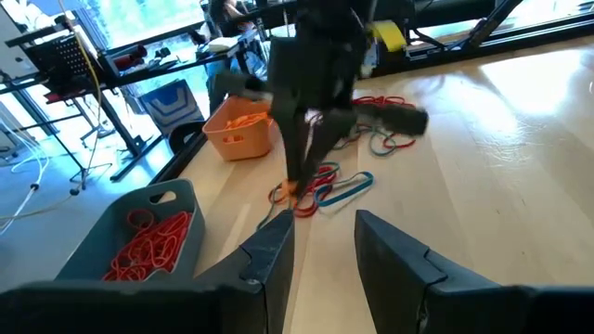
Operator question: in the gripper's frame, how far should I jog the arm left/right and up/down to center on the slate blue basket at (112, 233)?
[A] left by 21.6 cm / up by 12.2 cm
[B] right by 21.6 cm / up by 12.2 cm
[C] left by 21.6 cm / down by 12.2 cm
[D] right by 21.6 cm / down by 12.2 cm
C

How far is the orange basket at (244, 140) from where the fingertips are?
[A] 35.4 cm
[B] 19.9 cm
A

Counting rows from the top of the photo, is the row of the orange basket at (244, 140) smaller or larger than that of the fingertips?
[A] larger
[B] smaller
B

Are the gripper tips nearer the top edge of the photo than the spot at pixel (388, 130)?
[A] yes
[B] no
B

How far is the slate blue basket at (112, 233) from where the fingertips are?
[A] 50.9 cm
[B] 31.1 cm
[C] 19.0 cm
B

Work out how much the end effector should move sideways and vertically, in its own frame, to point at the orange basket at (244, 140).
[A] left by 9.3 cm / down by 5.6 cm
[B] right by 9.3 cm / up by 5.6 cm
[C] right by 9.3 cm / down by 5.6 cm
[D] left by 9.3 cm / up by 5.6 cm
A

